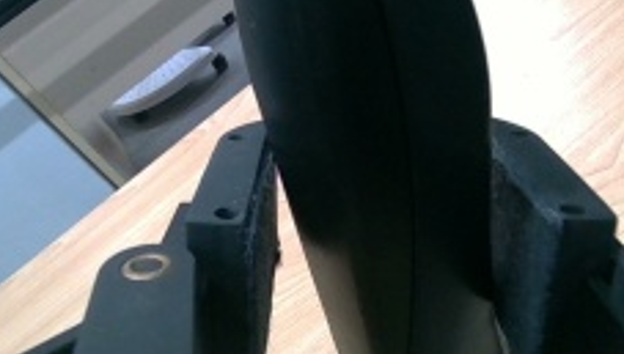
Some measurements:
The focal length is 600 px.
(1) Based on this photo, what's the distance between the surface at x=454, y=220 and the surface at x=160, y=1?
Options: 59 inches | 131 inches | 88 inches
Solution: 59 inches
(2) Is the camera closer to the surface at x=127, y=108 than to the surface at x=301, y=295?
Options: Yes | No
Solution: No
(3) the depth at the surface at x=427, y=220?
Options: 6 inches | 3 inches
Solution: 3 inches
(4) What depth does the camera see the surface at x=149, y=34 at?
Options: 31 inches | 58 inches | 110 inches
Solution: 58 inches
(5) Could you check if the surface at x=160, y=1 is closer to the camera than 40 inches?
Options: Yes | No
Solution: No
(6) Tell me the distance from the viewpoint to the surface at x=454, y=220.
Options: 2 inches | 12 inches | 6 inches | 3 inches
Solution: 3 inches
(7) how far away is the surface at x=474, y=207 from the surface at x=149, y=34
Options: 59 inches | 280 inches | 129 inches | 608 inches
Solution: 59 inches
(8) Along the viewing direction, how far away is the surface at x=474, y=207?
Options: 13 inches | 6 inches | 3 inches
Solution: 3 inches
